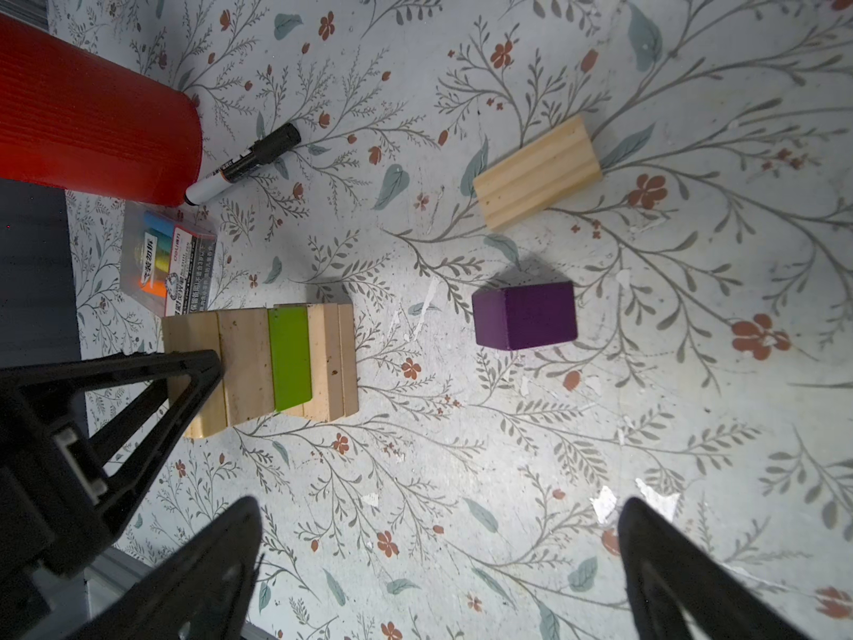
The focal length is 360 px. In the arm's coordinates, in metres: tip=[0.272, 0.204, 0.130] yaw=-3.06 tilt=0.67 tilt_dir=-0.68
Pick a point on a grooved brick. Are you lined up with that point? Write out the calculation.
Grooved brick: pixel (538, 171)
Where the gripper would land if it went straight down: (544, 404)
Gap right in the image ~ 0.000 m
Gap up in the image ~ 0.115 m
Image right, in the arm's axes = (cos(yaw), sin(yaw)) = (cos(-3.06), sin(-3.06)) = (-0.997, -0.082)
Image up, in the arm's axes = (-sin(yaw), cos(yaw)) = (0.082, -0.997)
Move = gap right * image right + gap up * image up = 0.000 * (-0.997, -0.082) + 0.115 * (0.082, -0.997) = (0.009, -0.115) m
Goal = tip + move = (0.272, 0.204) + (0.009, -0.115) = (0.281, 0.089) m
Distance to move = sqrt(0.009**2 + (-0.115)**2) = 0.115 m
Lined up (within 0.02 m)? 0.115 >= 0.02, so no
